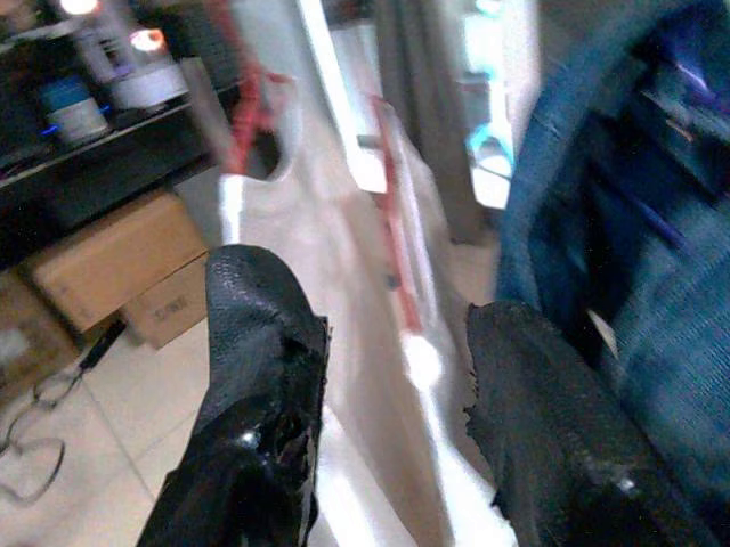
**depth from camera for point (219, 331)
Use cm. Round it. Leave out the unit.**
8

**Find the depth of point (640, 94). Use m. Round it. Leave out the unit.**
0.16

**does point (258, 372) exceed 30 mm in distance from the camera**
Yes

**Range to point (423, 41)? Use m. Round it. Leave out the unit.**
1.07

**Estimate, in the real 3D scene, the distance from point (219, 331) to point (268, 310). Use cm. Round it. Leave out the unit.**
1

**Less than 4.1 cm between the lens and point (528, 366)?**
No

